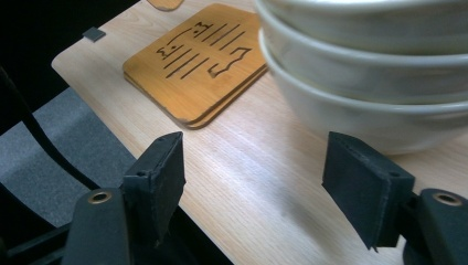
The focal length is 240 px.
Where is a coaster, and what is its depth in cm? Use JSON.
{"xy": [199, 66], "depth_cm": 22.0}
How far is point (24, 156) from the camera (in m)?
1.259
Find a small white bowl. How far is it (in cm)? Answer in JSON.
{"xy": [402, 129], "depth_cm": 9.0}
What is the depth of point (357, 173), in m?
0.077
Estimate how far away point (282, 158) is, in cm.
15.4
